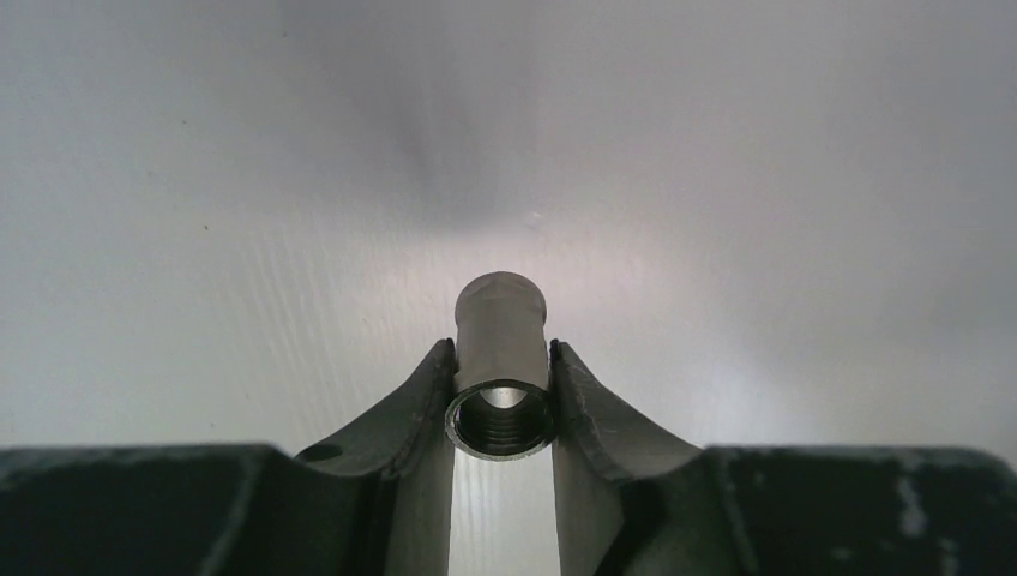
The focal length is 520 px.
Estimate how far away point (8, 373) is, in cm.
17.4
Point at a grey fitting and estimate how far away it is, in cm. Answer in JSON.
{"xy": [499, 414], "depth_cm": 11.9}
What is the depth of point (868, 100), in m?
0.171
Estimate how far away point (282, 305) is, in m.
0.176
